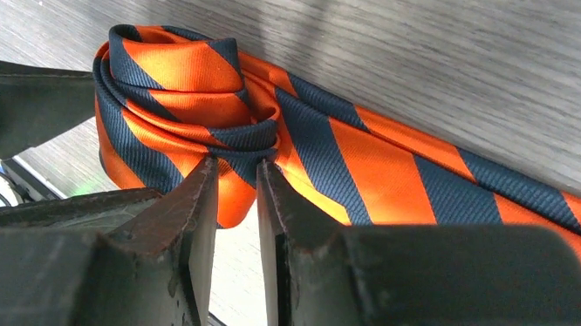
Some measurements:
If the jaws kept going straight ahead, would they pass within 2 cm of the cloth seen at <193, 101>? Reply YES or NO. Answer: NO
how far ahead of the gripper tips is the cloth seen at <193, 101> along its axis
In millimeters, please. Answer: 7 mm
